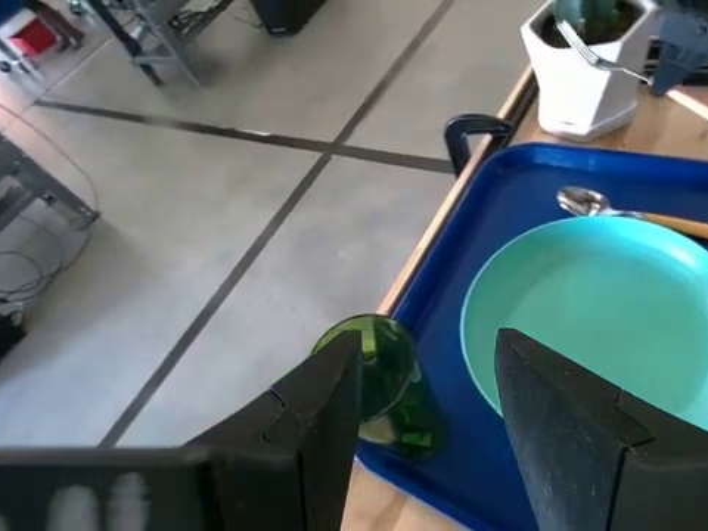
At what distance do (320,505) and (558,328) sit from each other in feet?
1.508

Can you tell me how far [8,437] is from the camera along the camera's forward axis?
2.098m

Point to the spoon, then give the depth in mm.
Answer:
[704,230], 465 mm

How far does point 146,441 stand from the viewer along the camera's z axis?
178.8 cm

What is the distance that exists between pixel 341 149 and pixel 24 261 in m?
2.020

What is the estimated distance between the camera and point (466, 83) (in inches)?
92.06

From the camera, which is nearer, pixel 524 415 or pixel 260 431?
pixel 260 431

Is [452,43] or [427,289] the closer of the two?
[427,289]

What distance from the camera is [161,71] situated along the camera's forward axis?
399.5 centimetres

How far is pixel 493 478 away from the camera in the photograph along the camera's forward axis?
0.424 meters

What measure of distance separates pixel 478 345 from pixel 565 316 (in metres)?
0.096

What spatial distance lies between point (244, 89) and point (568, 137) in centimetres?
296.4

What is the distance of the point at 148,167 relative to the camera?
3.076 m

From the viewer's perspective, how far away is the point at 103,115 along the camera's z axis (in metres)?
3.879

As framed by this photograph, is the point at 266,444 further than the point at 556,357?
No

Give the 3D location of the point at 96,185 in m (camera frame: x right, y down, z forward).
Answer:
(-1.645, -0.516, 3.187)

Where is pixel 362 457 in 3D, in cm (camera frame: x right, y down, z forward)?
(0.9, 18.8, 46.5)

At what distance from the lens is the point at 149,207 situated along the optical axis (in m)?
2.776
